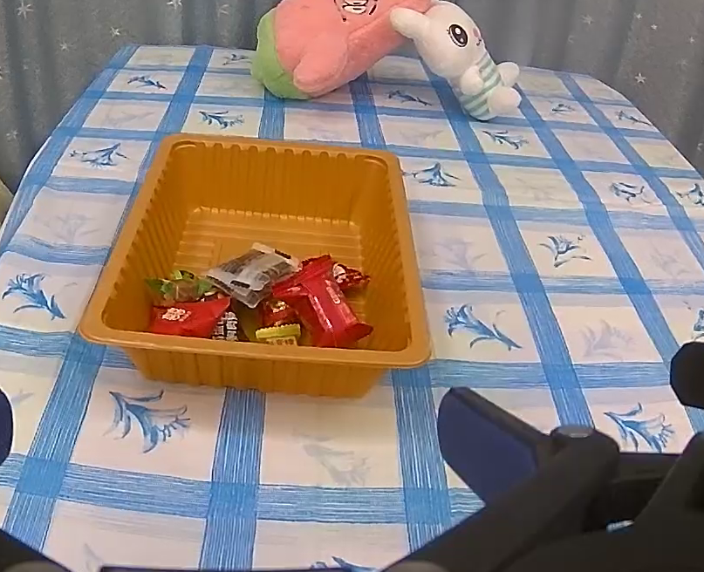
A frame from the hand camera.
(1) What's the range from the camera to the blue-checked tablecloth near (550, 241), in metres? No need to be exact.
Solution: Roughly 0.61 metres from the viewpoint.
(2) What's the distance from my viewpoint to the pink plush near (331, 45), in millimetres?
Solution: 732 millimetres or so.
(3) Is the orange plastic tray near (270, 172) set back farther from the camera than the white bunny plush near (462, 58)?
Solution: no
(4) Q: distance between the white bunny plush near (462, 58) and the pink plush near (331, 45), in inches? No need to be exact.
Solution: Around 6 inches.
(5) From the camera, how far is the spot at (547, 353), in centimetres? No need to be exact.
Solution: The spot at (547, 353) sits about 50 centimetres away.
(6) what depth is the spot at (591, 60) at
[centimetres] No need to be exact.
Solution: Roughly 107 centimetres.
